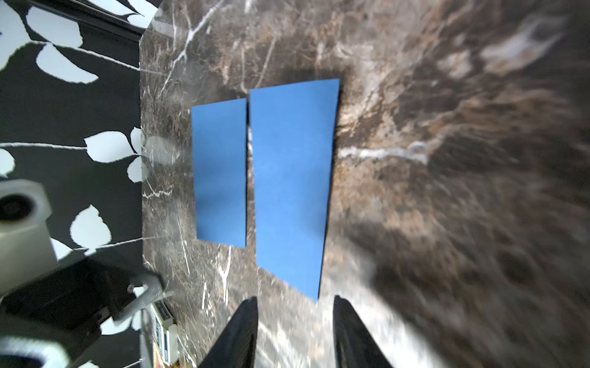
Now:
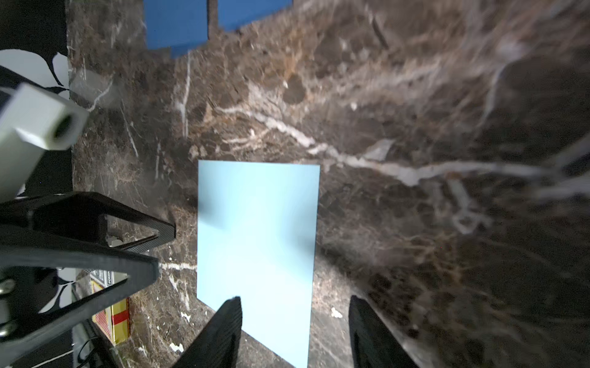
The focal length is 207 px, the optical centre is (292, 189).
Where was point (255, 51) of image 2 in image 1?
[284, 300]
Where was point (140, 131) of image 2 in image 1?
[191, 256]
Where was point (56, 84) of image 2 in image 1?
[132, 152]
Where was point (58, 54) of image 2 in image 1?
[134, 128]
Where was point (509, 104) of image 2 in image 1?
out of view
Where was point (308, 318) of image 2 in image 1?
out of view
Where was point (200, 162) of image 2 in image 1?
hidden
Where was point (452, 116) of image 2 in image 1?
out of view
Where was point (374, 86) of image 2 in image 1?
out of view
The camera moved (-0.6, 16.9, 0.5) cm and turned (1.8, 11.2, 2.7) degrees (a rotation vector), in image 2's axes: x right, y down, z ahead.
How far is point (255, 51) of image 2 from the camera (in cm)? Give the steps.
Same point in image 1: (284, 300)
Lens distortion: small, but non-square pixels can throw off triangulation
Depth ≈ 14.0 cm
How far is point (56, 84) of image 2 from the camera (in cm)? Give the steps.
Same point in image 1: (132, 152)
Lens distortion: small, but non-square pixels can throw off triangulation
Depth ≈ 46.4 cm
